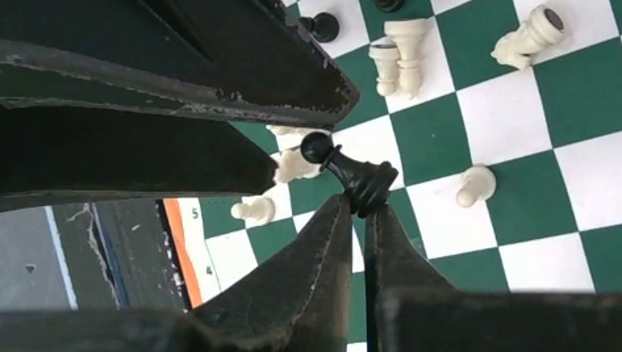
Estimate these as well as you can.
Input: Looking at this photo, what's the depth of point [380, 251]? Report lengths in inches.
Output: Roughly 4.0 in.
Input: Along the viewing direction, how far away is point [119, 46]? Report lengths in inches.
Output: Roughly 4.6 in from the viewpoint.
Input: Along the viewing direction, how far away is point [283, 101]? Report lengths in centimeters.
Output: About 12.9 cm.
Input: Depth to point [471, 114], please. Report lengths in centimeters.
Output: Around 25.0 cm.
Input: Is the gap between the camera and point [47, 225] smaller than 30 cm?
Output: no
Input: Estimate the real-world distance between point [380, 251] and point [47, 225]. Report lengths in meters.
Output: approx 0.433 m
